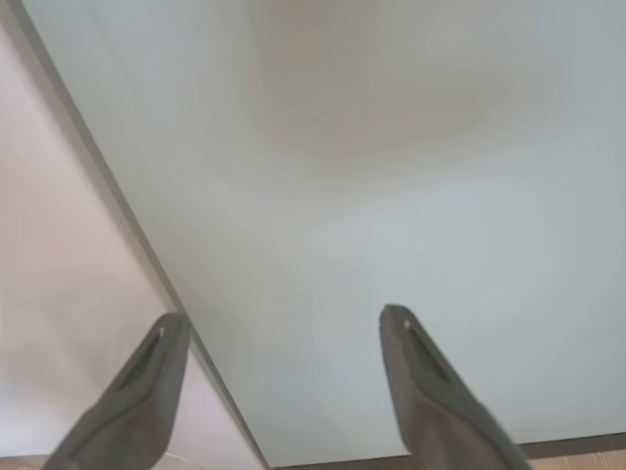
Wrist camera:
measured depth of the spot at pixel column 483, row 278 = 27.6 cm
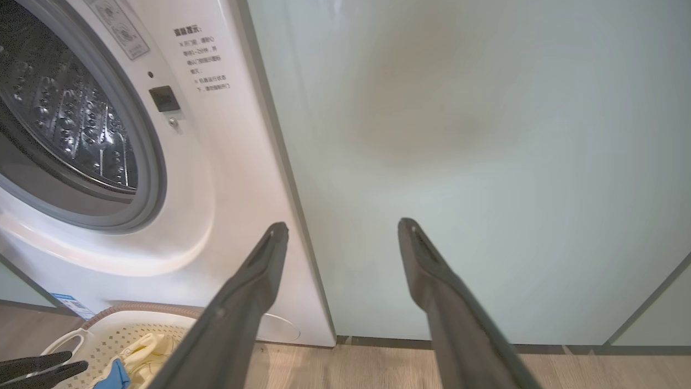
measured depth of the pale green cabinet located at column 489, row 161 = 22.6 cm
